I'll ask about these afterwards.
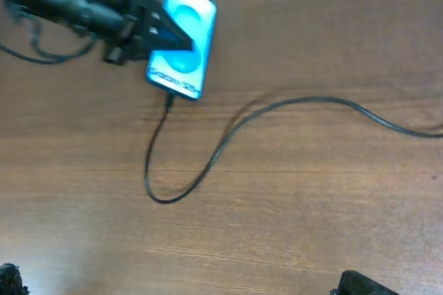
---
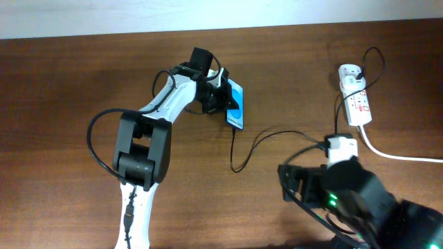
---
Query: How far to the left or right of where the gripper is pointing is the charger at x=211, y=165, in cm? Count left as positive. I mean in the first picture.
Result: -3.5
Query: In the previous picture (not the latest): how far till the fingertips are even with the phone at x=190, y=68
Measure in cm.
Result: 35.8
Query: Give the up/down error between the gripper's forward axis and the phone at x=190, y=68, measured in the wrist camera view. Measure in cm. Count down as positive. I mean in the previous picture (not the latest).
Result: -1.0
